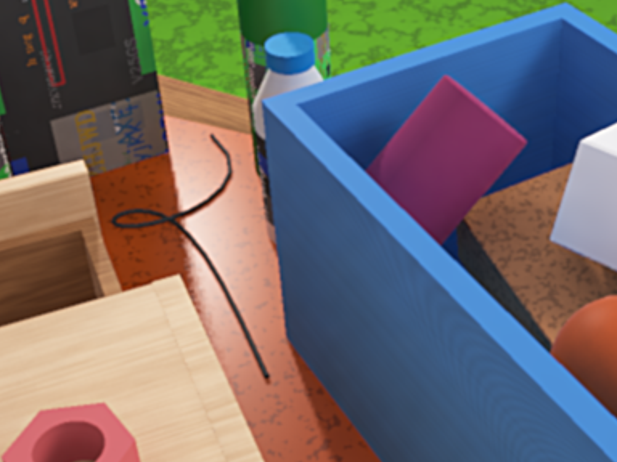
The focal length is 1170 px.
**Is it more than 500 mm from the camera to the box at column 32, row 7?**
Yes.

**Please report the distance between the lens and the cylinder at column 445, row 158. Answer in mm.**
579 mm.

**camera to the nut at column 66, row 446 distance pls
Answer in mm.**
417 mm.

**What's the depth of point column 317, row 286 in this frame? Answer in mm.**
631 mm.

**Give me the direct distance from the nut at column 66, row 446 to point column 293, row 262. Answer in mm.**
256 mm.

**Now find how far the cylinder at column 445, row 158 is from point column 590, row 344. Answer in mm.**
141 mm.

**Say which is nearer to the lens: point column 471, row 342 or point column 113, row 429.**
Point column 113, row 429.

